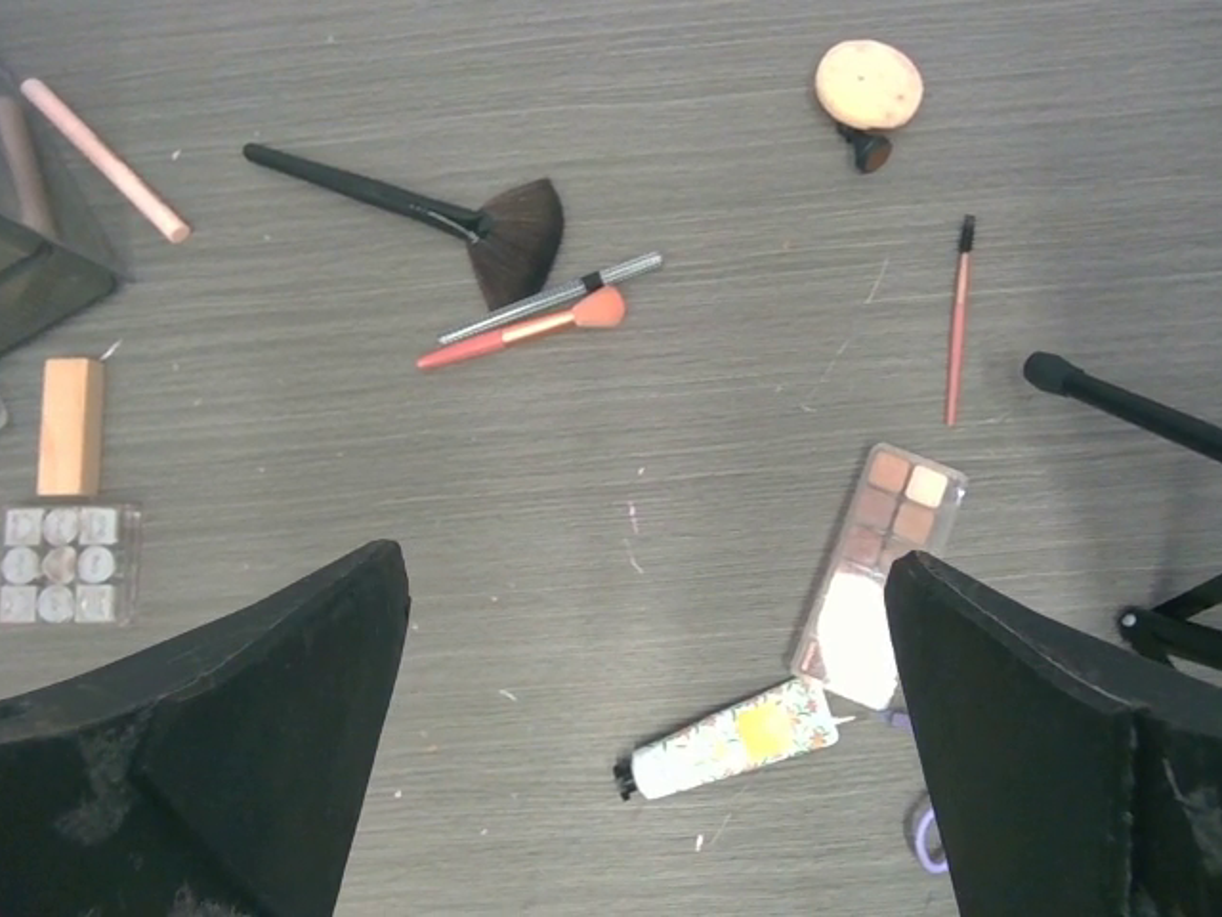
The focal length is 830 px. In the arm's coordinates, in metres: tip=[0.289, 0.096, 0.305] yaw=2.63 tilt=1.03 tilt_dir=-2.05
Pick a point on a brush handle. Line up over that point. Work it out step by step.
Brush handle: pixel (459, 220)
Where the gripper would land: (678, 589)
Offset right in the image ≈ -0.121 m
Offset up in the image ≈ 0.201 m
Image right, in the arm's axes = (cos(yaw), sin(yaw)) = (cos(2.63), sin(2.63)) = (-0.872, 0.490)
Image up, in the arm's axes = (-sin(yaw), cos(yaw)) = (-0.490, -0.872)
Move = offset right × image right + offset up × image up = -0.121 × (-0.872, 0.490) + 0.201 × (-0.490, -0.872) = (0.007, -0.235) m
Goal = tip + move = (0.289, 0.096) + (0.007, -0.235) = (0.296, -0.139) m
Distance to move = √(0.007² + (-0.235)²) = 0.235 m
Lined up to begin with (within 0.02 m)? 0.235 ≥ 0.02, so no
